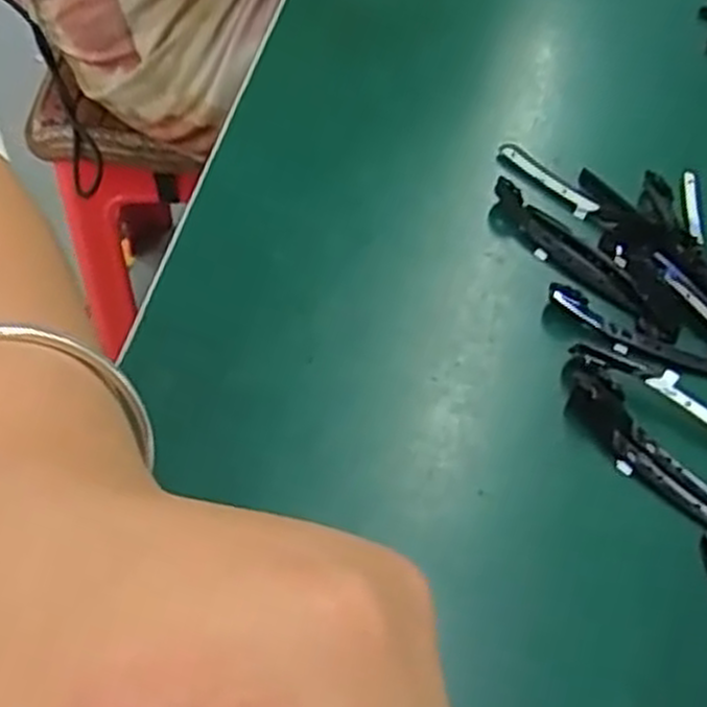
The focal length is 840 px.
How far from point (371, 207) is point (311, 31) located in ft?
0.374

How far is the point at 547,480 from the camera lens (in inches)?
11.11

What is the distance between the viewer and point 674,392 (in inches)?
11.17

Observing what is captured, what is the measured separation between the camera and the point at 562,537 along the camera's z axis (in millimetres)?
272

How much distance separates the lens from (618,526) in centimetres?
27.0

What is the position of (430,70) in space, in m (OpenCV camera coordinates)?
(0.032, -0.118, 0.394)

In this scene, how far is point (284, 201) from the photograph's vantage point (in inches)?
13.81

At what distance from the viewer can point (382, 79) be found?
15.46 inches

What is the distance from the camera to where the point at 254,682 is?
90 millimetres

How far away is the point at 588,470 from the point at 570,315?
2.29 inches

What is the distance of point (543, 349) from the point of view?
0.312m

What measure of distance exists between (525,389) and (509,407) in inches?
0.42

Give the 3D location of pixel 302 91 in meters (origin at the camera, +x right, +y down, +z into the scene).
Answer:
(-0.023, -0.109, 0.387)

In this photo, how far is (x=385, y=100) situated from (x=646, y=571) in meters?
0.228

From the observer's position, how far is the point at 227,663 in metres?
0.091

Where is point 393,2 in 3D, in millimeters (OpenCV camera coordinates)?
(17, -159, 431)

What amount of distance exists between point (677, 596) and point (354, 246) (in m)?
0.173
